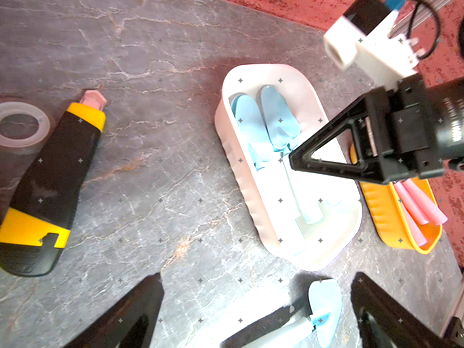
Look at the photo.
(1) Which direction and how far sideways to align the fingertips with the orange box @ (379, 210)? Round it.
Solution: For the orange box @ (379, 210): 10 inches right.
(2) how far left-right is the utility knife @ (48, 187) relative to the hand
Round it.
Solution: Something like 7 inches left.
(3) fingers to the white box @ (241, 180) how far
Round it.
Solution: About 6 inches from the white box @ (241, 180).
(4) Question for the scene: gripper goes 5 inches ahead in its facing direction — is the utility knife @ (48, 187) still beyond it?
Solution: no
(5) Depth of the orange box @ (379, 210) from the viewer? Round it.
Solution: It's about 15 inches away.
